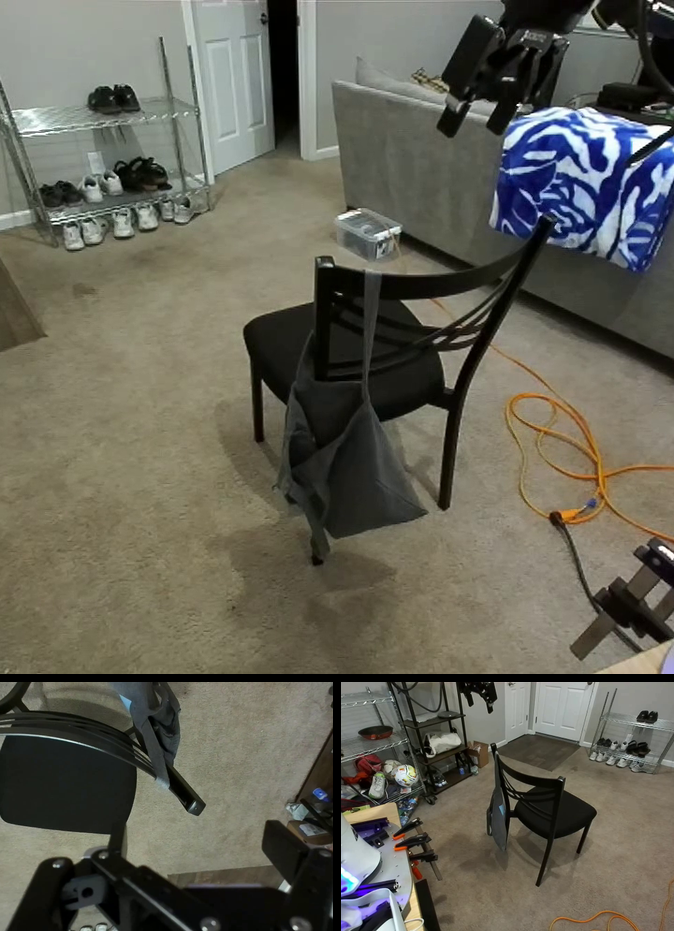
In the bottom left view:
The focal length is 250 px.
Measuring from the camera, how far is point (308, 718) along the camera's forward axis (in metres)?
1.447

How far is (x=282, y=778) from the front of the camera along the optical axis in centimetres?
171.6

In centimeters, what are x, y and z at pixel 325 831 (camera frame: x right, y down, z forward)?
(109.6, 17.2, 184.2)

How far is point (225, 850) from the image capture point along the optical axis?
2.160m

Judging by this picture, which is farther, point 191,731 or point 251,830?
point 251,830

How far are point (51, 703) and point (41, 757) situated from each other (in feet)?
1.655

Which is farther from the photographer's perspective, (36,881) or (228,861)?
(228,861)

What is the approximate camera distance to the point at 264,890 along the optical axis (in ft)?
0.324

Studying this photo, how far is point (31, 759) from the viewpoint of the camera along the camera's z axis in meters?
0.746

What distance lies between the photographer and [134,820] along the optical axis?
1.686m

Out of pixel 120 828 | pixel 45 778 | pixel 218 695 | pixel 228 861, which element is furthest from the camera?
pixel 228 861

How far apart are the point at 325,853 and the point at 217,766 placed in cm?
146.0

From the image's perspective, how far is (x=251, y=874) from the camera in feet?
8.202

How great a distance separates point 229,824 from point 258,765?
0.517m

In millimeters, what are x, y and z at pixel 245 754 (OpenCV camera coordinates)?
(456, -305, 1521)

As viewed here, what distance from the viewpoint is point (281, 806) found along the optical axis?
191.3 centimetres

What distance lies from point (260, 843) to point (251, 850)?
0.096 metres

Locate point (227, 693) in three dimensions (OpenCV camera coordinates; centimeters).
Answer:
(29.4, -55.0, 125.5)

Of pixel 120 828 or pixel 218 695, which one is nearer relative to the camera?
pixel 120 828

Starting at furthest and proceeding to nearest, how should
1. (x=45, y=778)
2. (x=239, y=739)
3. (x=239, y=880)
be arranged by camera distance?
(x=239, y=880) → (x=239, y=739) → (x=45, y=778)

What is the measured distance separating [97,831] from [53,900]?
90.5 centimetres

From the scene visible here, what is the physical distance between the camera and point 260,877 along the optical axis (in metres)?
2.579

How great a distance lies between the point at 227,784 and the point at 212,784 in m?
0.097
